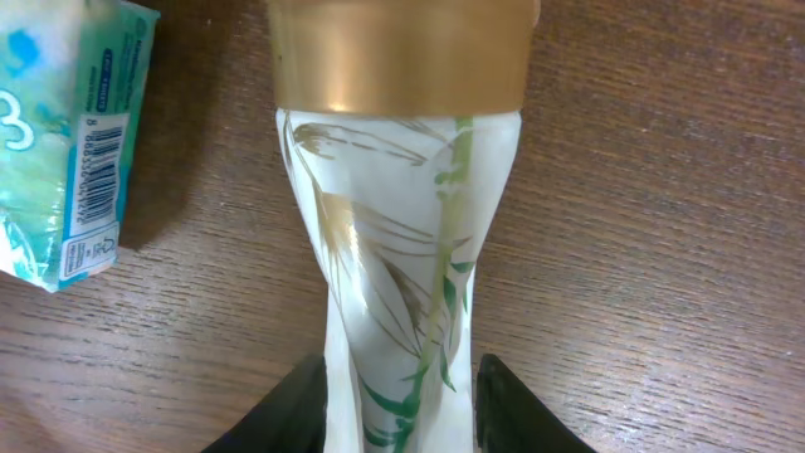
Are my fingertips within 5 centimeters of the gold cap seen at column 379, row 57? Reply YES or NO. NO
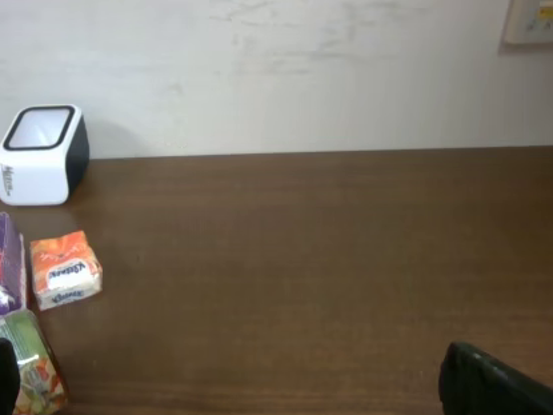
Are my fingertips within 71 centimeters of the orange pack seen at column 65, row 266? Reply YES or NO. YES
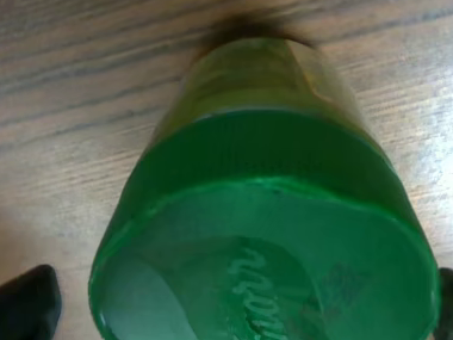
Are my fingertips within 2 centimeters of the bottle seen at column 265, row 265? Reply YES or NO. NO
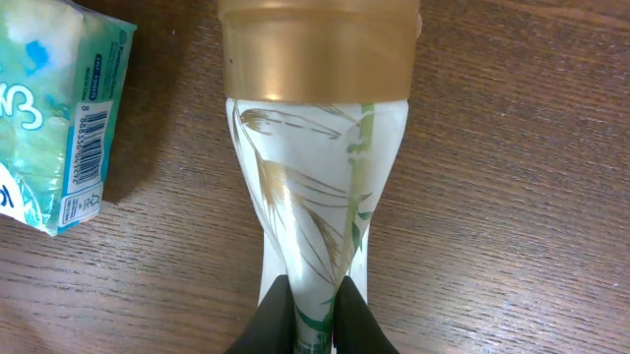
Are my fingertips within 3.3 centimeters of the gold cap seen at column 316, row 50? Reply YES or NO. NO
